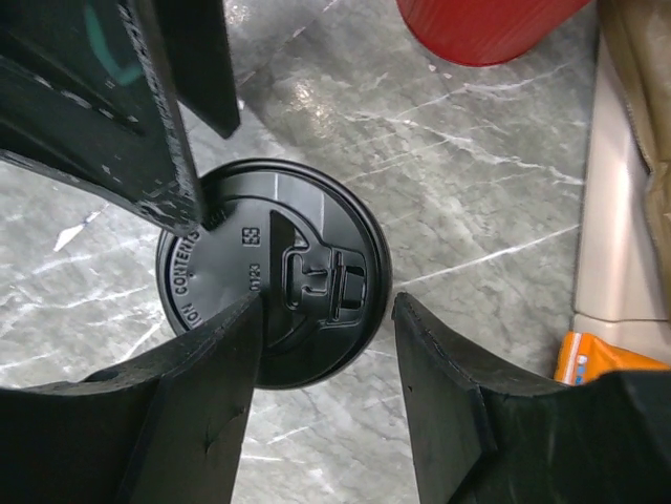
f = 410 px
Measured from the camera, the lid at <275, 281> is 14.5cm away.
Pixel <158, 114> appears at a camera distance of 10.6cm.
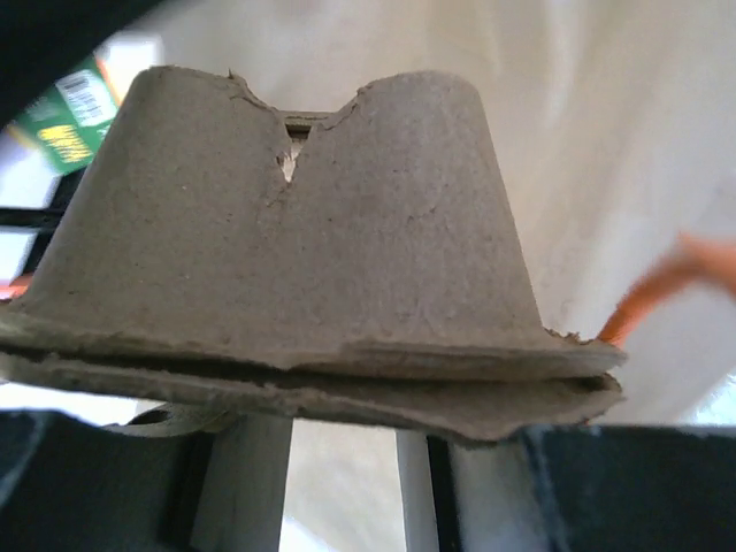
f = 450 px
Measured from the camera, pixel <504, 83> is 36.5cm away.
Pixel <75, 119> appears at a camera distance of 32.4cm.
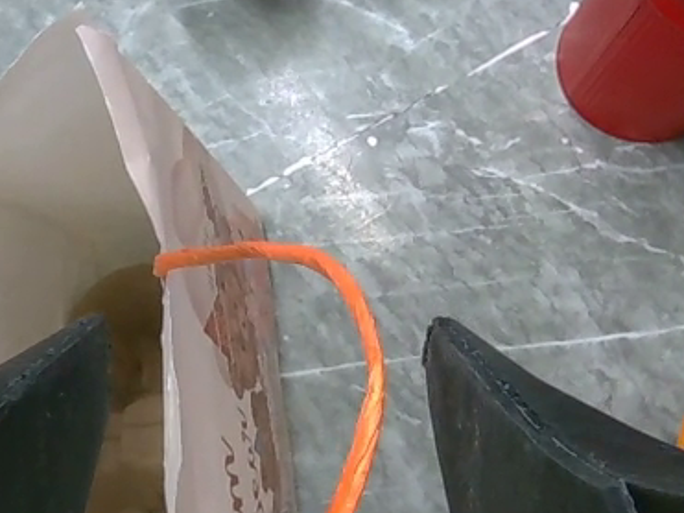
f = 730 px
Measured from the camera, pixel <209, 15> is 48.8cm away.
The table at <465, 172> appears at a camera distance of 46.5cm.
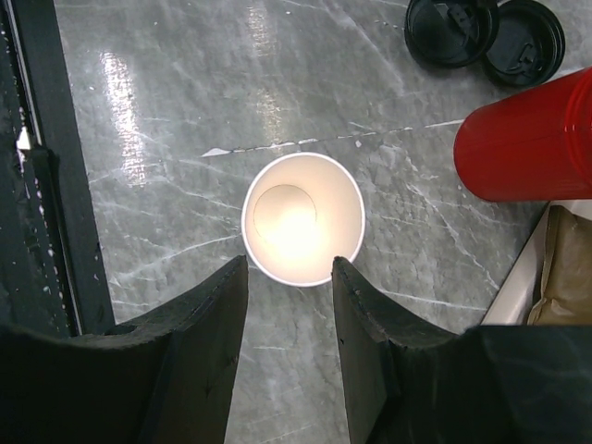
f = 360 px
Measured from the camera, the takeout coffee cup at <302, 218> is 35.3cm away.
Pixel <172, 304> appears at a camera distance of 9.5cm.
